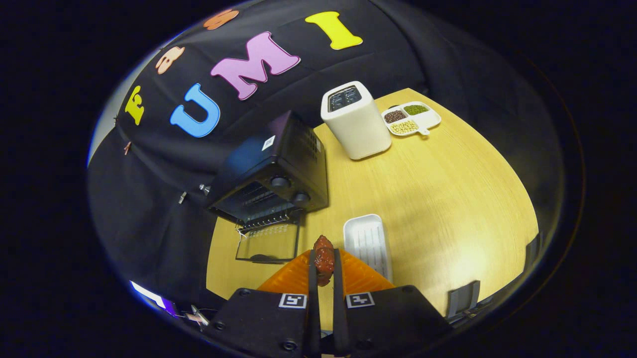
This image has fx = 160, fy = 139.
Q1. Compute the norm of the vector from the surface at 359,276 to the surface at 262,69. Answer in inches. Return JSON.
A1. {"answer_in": 32.5}

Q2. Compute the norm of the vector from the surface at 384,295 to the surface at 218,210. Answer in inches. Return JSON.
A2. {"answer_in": 19.4}

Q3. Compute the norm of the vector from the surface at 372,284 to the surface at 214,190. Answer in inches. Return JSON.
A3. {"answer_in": 17.6}

